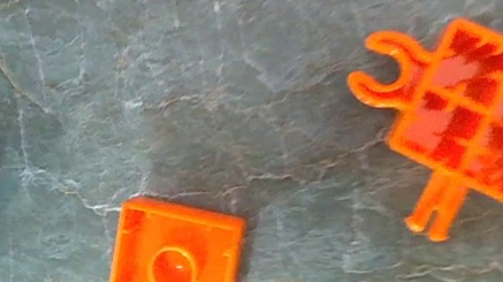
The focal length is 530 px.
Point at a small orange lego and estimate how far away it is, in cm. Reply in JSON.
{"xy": [176, 251], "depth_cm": 13.9}
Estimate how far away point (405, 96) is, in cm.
12.1
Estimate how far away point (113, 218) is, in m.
0.15
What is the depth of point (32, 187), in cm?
15.7
